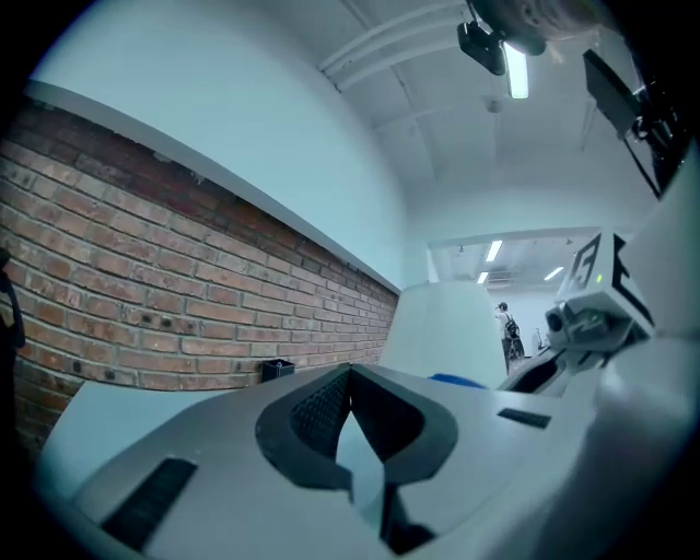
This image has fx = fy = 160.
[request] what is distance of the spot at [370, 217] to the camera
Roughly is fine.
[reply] 116 centimetres
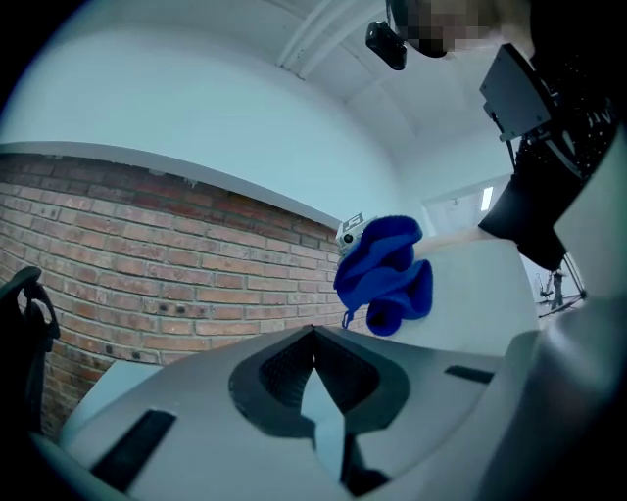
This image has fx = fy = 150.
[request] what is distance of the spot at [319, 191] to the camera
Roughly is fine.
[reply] 71 centimetres
